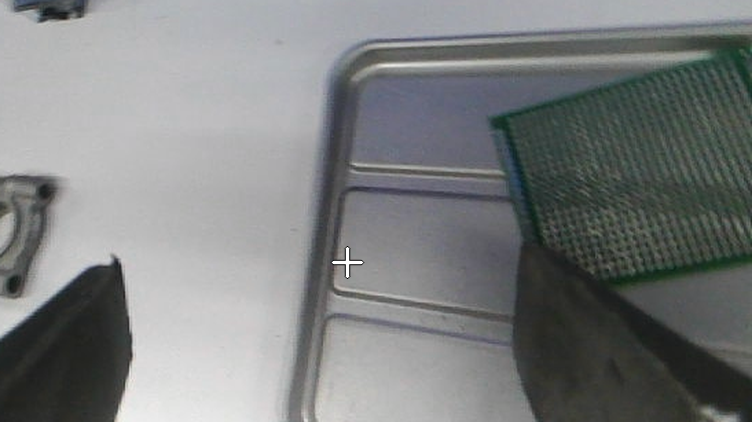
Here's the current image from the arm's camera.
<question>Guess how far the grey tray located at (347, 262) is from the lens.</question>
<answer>9.2 in</answer>
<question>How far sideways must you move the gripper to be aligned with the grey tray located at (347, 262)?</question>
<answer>0.4 in to the right</answer>
